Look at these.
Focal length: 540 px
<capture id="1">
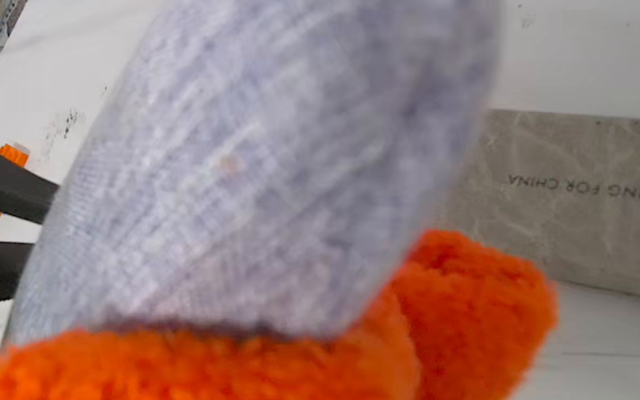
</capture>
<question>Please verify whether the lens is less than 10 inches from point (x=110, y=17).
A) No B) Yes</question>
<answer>A)</answer>
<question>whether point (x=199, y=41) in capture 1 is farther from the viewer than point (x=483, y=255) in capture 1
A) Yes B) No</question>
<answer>B)</answer>
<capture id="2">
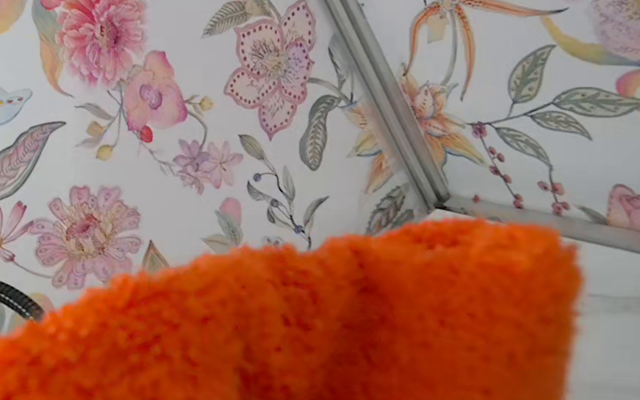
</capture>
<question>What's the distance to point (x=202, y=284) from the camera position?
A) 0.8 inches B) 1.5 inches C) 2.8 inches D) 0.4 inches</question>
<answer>C)</answer>
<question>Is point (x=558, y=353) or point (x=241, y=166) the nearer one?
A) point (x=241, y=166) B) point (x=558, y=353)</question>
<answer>B)</answer>
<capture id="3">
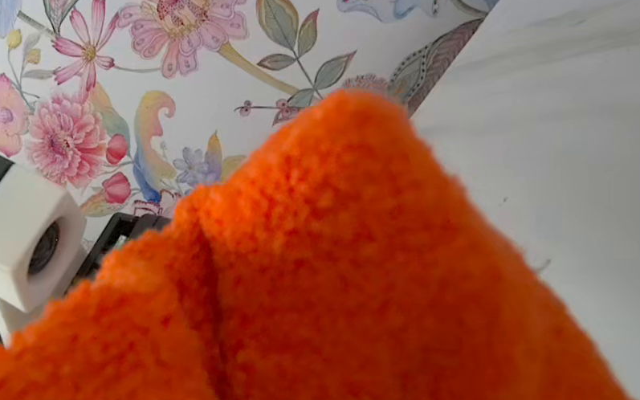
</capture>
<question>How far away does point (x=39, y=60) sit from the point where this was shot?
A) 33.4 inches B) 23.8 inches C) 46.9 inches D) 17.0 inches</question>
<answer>B)</answer>
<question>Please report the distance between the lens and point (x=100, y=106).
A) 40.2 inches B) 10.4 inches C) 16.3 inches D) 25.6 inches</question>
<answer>D)</answer>
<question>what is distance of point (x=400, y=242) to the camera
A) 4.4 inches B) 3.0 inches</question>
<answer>B)</answer>
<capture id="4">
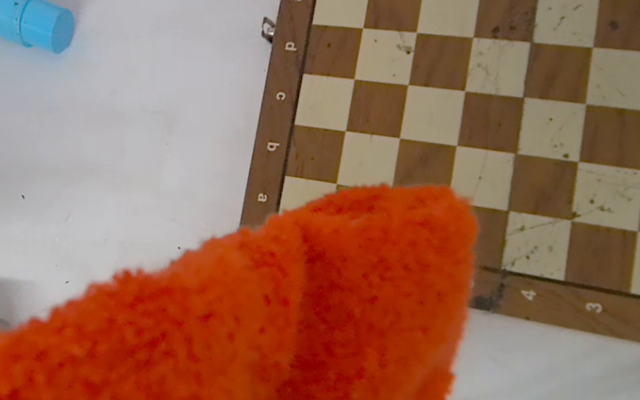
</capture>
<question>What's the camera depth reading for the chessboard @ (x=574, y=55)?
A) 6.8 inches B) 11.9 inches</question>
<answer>B)</answer>
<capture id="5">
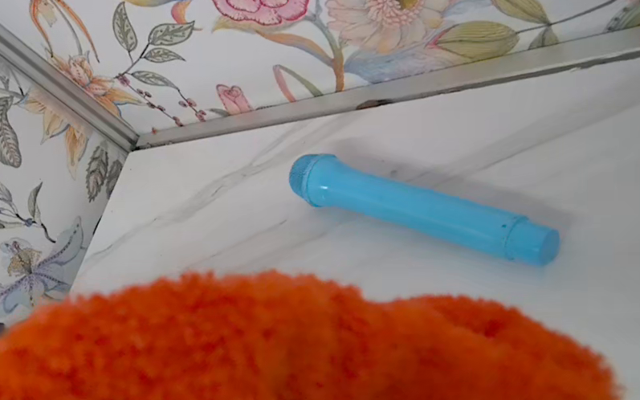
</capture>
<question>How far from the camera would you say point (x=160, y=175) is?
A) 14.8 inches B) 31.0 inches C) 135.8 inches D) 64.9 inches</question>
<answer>B)</answer>
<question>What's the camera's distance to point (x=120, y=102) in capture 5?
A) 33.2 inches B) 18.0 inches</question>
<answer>A)</answer>
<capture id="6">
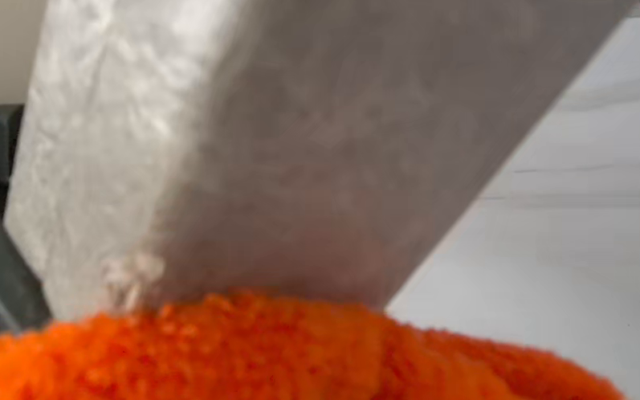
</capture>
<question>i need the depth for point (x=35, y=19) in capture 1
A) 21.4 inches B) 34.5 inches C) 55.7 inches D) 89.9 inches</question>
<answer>A)</answer>
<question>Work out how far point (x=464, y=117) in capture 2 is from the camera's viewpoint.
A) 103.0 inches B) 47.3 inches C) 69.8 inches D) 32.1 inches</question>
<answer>D)</answer>
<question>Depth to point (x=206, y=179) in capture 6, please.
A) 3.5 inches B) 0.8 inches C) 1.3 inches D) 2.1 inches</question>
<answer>D)</answer>
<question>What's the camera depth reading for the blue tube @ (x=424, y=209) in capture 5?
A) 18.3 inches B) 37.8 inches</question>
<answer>A)</answer>
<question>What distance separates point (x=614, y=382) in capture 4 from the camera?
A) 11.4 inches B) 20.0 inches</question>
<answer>A)</answer>
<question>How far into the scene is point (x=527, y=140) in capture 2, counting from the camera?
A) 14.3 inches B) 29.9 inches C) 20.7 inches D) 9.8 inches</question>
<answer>B)</answer>
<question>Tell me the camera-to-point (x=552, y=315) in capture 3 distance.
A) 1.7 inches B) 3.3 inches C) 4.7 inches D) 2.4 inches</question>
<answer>B)</answer>
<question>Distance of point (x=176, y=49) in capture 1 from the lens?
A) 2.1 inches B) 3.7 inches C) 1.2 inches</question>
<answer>A)</answer>
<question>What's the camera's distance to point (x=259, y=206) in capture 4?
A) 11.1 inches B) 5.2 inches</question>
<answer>A)</answer>
